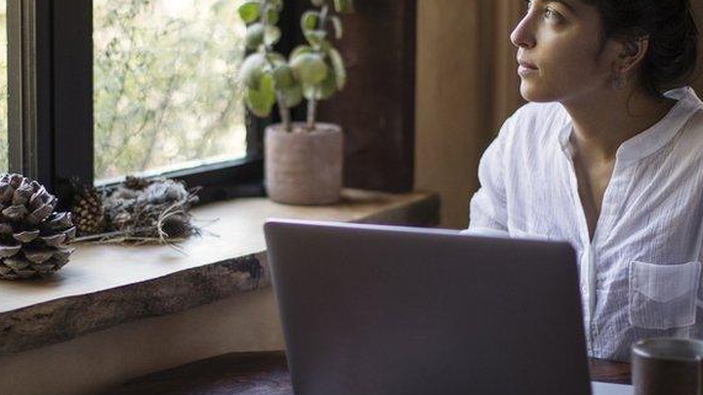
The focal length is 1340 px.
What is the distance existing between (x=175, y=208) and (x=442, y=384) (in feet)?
2.53

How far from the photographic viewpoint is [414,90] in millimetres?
2615

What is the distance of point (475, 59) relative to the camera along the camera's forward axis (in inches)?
109

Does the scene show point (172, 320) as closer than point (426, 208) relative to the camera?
Yes

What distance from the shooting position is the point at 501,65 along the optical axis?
108 inches

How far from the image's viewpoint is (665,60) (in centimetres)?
206

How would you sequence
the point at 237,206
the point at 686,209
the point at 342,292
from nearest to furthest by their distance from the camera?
1. the point at 342,292
2. the point at 686,209
3. the point at 237,206

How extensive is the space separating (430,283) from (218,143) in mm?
1122

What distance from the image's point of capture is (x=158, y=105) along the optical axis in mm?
2349

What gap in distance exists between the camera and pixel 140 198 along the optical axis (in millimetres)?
2196

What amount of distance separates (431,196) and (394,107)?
0.19 metres

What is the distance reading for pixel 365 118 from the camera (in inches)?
104

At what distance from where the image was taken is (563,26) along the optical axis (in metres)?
2.04

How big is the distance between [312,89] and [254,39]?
0.15m

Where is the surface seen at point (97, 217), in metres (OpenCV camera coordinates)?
(-0.41, 0.03, 2.17)

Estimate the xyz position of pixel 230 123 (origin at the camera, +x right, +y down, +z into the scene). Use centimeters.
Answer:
(-23, -14, 255)

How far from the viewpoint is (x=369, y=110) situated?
2.63m

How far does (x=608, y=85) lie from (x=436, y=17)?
647 millimetres

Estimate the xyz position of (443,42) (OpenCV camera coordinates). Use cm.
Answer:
(18, -31, 267)

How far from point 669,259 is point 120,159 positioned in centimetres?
93

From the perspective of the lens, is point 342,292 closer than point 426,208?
Yes

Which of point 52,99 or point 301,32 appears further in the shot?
point 301,32

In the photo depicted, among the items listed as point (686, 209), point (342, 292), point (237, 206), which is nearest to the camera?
point (342, 292)
